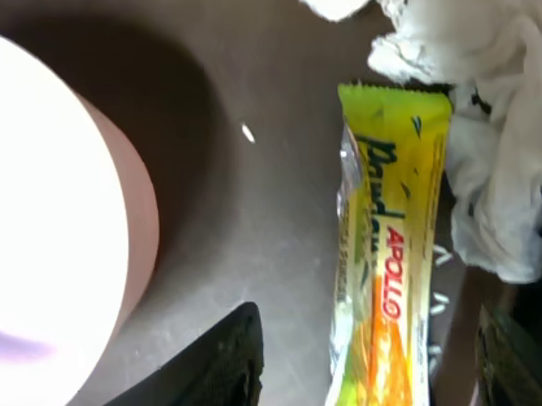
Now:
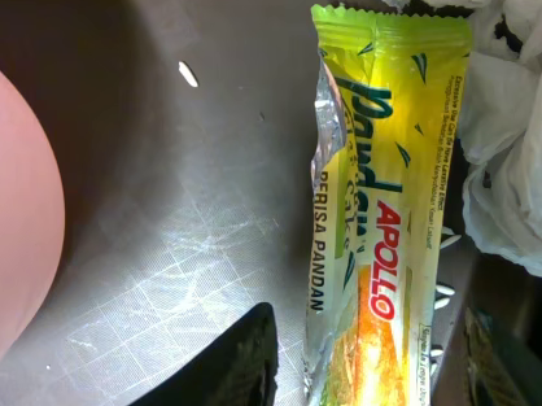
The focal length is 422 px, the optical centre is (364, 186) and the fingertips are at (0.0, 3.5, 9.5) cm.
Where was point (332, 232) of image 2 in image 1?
[352, 246]
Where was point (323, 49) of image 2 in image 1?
[346, 115]
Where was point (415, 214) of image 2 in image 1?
[414, 236]
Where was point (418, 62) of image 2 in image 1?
[414, 123]
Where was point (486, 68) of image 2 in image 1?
[464, 127]
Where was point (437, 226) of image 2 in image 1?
[429, 243]
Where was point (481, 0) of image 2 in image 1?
[460, 79]
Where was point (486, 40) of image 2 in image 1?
[465, 106]
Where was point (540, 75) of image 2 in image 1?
[501, 133]
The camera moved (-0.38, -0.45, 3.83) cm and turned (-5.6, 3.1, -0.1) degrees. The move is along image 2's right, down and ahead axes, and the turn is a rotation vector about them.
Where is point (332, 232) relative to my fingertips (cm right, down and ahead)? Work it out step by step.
Same point in image 1: (352, 246)
Lens distortion: small
Without the rotation = (352, 246) rotated by (5.6, -3.1, 0.1) degrees = (329, 204)
Disparity in y = 204 - 232 = -28 px
Pixels from centre = 204 - 186 = 18 px
Depth = (focal length * move down - pixels from centre * move ahead) / disparity = (422 * (-0.45) - 18 * 3.83) / (-28) = (-189.9 - 68.94) / (-28) = -258.84 / (-28) = 9.2 cm
Right of the camera = (x - centre x) * depth / focal length = (332 - 364) * 9.2 / 422 = -0.7 cm
Down from the camera = (y - centre y) * depth / focal length = (232 - 186) * 9.2 / 422 = 1.0 cm
From the fingertips = (right, down, depth) - fingertips = (-0.7, 1.0, 9.2) - (0.0, 3.5, 9.5) = (-0.7, -2.5, -0.3) cm
Is that point where the fingertips would close? no
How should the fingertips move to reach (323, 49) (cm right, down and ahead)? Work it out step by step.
Same point in image 1: (346, 115)
Lens distortion: small
Without the rotation = (346, 115) rotated by (5.6, -3.1, 0.1) degrees = (323, 71)
Disparity in y = 71 - 49 = 22 px
Pixels from centre = 71 - 186 = -115 px
Depth = (focal length * move down - pixels from centre * move ahead) / disparity = (422 * (-0.45) - (-115) * 3.83) / 22 = (-189.9 - (-440.45)) / 22 = 250.55 / 22 = 11.4 cm
Right of the camera = (x - centre x) * depth / focal length = (323 - 364) * 11.4 / 422 = -1.1 cm
Down from the camera = (y - centre y) * depth / focal length = (49 - 186) * 11.4 / 422 = -3.7 cm
From the fingertips = (right, down, depth) - fingertips = (-1.1, -3.7, 11.4) - (0.0, 3.5, 9.5) = (-1.1, -7.2, 1.9) cm
Is that point where the fingertips would close? no
